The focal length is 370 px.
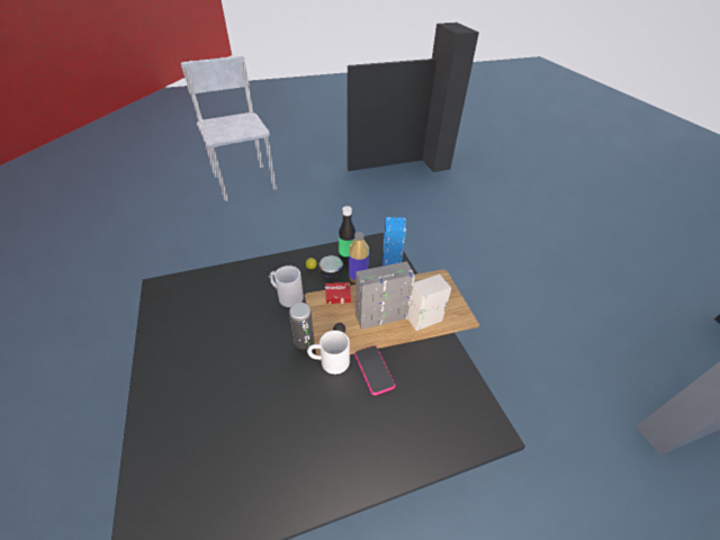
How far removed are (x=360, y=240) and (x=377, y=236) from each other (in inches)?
12.40

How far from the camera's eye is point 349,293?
1243mm

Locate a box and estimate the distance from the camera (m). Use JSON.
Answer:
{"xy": [394, 241], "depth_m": 1.287}

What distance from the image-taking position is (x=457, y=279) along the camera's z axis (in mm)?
2260

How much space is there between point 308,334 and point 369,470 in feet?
1.27

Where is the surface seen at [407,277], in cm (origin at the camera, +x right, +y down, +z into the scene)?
(13.7, 2.1, 106.2)

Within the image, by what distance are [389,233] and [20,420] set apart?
5.835ft

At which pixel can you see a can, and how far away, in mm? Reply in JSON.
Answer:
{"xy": [331, 267], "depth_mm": 1325}

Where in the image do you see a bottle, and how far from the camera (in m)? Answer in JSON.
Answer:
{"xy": [345, 234], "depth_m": 1.289}

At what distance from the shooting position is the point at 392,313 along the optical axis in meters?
1.16

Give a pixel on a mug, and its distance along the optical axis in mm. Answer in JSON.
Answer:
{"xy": [288, 290], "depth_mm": 1179}

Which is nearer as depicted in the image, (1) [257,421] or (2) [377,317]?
(1) [257,421]

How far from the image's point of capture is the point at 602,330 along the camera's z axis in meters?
2.01

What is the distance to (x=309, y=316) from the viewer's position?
103.5cm

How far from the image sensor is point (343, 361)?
1030 mm

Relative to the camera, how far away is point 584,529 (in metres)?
1.35

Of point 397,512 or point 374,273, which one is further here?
point 397,512

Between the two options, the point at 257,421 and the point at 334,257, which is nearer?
the point at 257,421

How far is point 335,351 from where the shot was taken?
1107 mm

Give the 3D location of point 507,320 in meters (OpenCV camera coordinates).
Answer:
(0.817, 0.276, 2.043)

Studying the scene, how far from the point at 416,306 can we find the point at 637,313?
171.4cm
